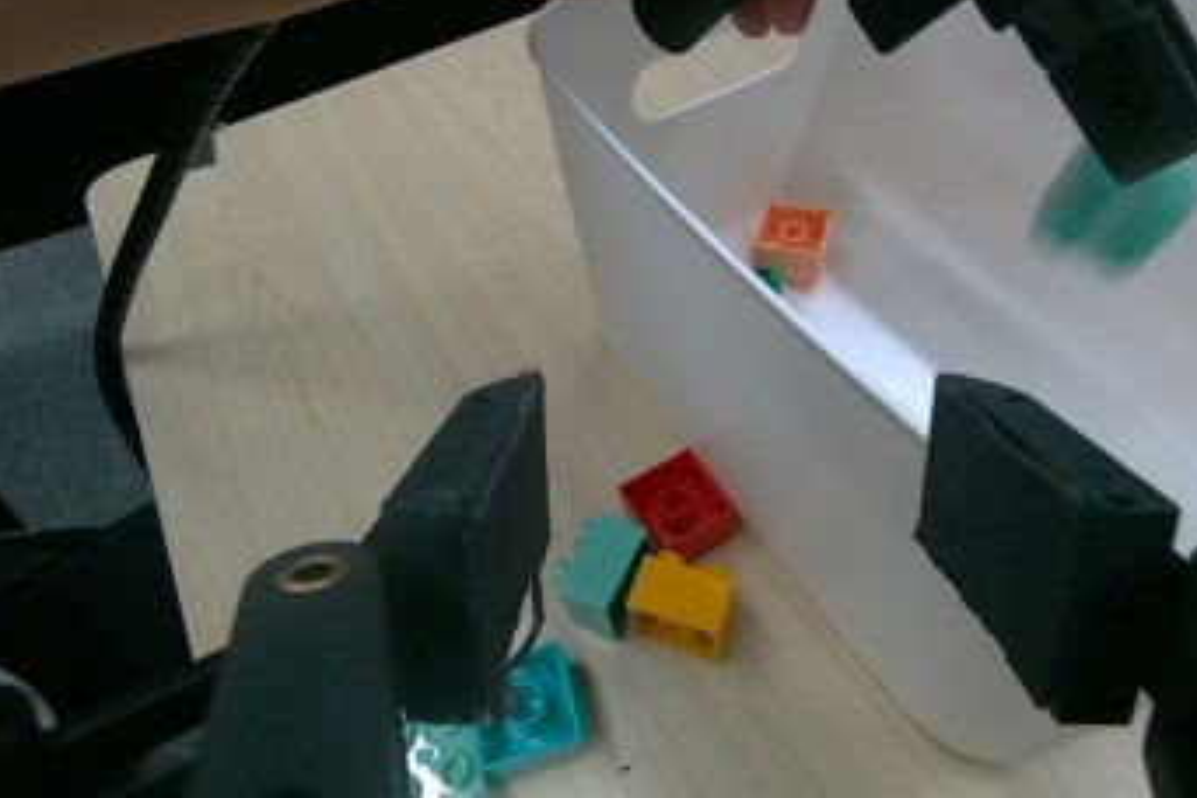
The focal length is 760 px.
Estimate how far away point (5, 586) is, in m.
0.368
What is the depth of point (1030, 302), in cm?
33.2
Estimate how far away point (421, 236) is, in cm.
40.5
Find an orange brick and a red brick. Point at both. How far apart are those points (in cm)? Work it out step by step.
Orange brick: at (792, 239), depth ≈ 34.5 cm
Red brick: at (680, 502), depth ≈ 28.5 cm
Gap across the image ≈ 12.1 cm
Depth gap = 34.5 − 28.5 = 6.0 cm
Total distance = √(gap across the image² + depth gap²) = √(12.1² + 6.0²) = 13.5 cm
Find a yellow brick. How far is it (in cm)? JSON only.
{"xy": [684, 600], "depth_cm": 24.5}
